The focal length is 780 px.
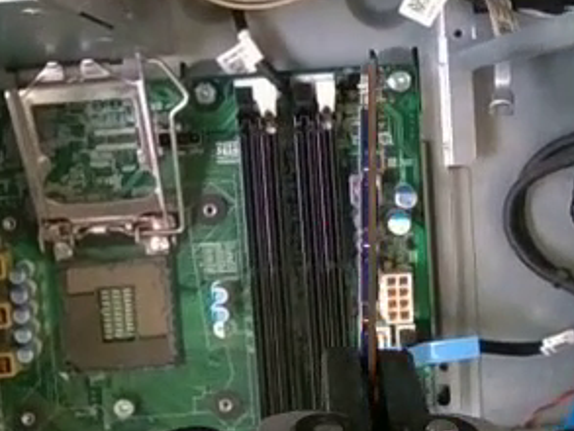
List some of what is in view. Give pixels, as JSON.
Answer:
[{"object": "ram", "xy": [373, 206]}]

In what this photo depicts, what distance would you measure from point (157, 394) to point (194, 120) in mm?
105

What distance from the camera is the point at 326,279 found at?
0.288 meters

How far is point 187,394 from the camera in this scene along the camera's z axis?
11.85 inches

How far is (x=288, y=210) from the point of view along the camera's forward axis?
285mm

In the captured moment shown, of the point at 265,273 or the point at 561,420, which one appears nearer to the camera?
the point at 265,273

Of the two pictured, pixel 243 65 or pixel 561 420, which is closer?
pixel 243 65

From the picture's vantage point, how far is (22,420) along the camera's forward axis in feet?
0.993

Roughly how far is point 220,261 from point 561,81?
149 millimetres

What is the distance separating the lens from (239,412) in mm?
302

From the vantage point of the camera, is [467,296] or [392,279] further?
[467,296]

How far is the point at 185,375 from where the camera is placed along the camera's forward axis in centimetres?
30.0

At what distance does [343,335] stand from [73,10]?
168 mm

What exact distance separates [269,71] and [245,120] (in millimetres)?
21

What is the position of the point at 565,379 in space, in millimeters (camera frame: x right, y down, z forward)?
(113, 66, 314)

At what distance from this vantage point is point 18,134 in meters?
0.267

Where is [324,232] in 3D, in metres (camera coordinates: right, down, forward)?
(0.014, 0.006, 0.285)

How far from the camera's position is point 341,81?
28.1 cm
